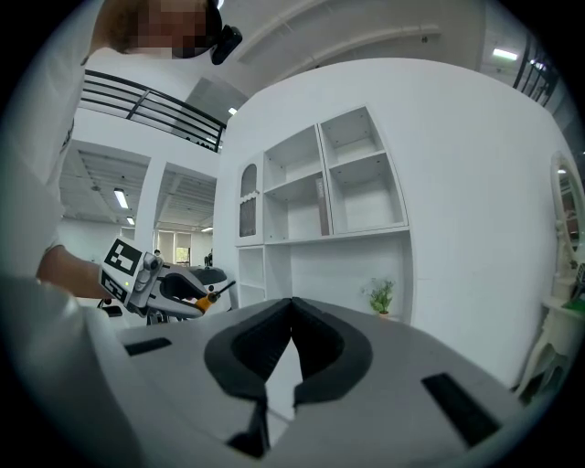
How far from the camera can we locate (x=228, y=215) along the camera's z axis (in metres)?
1.54

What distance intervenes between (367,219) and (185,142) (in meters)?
2.48

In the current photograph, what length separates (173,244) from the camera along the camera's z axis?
17.692ft

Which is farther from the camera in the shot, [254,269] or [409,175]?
[254,269]

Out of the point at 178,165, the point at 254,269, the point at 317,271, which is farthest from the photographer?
the point at 178,165

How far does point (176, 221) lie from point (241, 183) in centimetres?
530.5

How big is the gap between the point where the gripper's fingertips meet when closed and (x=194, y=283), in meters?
0.23

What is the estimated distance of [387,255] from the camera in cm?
60.6

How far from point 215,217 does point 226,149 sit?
1092 millimetres

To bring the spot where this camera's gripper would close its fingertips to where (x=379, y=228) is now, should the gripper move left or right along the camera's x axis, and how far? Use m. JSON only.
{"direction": "right", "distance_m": 0.318}

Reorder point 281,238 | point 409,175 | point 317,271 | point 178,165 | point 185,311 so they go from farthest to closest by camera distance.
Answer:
point 178,165 > point 281,238 > point 317,271 > point 409,175 > point 185,311

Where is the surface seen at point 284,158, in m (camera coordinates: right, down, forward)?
(-0.052, -0.537, 0.927)

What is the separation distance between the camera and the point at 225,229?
61.10 inches

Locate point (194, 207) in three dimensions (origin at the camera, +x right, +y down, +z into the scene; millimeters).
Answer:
(-2718, -693, 3351)

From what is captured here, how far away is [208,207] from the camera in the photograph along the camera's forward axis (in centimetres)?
349.1

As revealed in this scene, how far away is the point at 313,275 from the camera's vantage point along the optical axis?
0.84 meters

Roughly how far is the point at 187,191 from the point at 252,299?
9.097 feet

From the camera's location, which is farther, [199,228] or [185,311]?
[199,228]

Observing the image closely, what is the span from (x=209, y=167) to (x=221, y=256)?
1.39 metres

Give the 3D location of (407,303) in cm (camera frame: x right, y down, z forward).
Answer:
(47.8, 29.2, 43.6)

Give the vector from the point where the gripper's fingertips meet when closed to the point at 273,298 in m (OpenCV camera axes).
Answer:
(-0.100, 0.335, 0.659)

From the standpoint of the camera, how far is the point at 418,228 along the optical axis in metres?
0.52

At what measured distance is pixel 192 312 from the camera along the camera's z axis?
0.615 feet

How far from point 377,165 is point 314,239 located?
1.453 feet

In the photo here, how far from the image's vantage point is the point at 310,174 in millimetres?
630

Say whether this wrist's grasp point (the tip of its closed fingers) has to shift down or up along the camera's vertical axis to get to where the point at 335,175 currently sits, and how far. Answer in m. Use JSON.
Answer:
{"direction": "up", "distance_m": 0.333}

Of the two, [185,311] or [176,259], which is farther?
[176,259]
